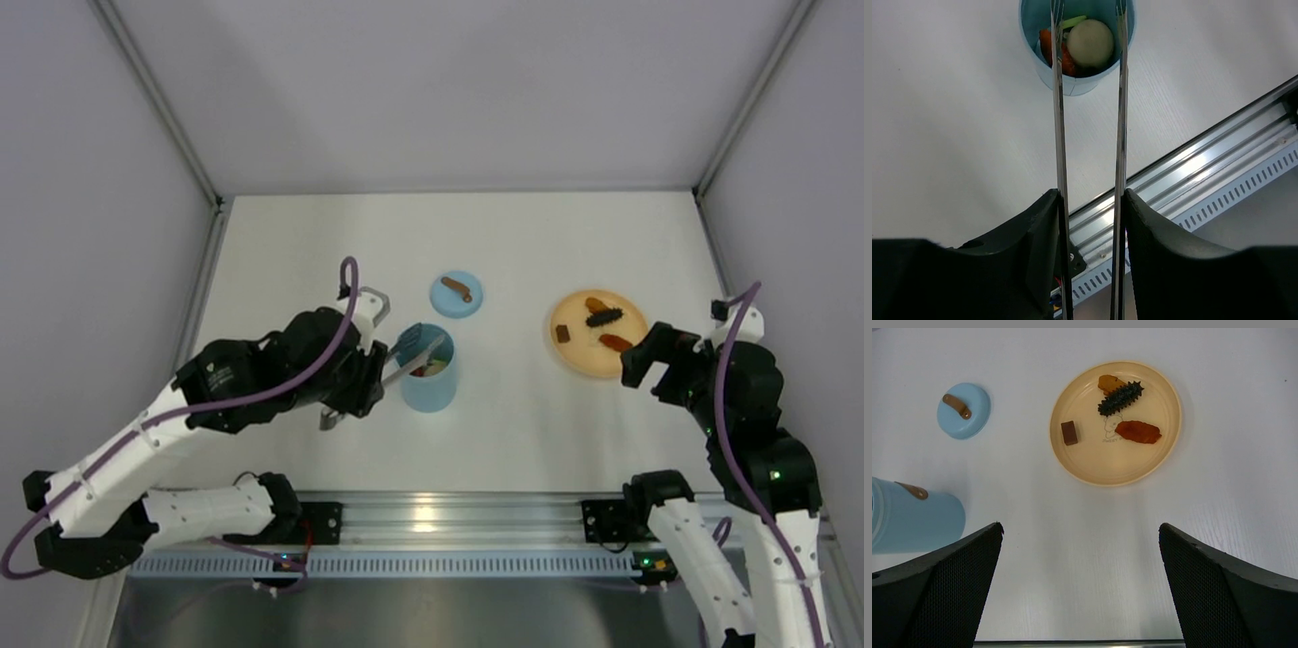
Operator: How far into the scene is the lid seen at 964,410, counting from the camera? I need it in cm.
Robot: 46.9
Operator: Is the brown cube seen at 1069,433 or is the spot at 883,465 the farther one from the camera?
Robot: spot at 883,465
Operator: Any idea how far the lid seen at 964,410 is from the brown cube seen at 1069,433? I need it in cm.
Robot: 20.8
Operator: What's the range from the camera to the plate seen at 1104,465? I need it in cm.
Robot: 40.2
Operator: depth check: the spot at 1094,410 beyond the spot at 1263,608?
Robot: yes
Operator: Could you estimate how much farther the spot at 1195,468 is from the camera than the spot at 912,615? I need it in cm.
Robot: 29.3
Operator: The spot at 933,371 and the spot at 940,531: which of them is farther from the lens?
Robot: spot at 933,371
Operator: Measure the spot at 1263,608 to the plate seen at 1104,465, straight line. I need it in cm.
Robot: 34.6
